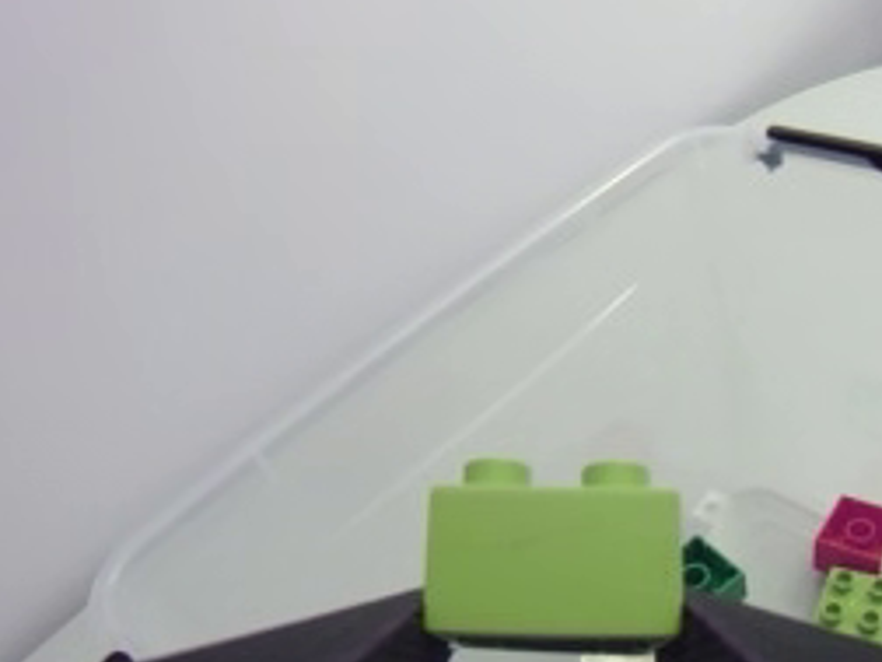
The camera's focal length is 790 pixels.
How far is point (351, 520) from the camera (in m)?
0.243
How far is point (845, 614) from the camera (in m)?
0.292
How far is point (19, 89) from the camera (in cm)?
34.0
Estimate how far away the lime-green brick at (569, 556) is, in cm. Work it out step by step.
True size: about 3.0 cm
Opposite edges: (426, 553), (681, 560)
Size in pixels = sqrt((681 - 426)^2 + (560 - 553)^2) = 255 px
Depth = focal length * true size / size in pixels = 790 * 3.0 / 255 = 9.3 cm
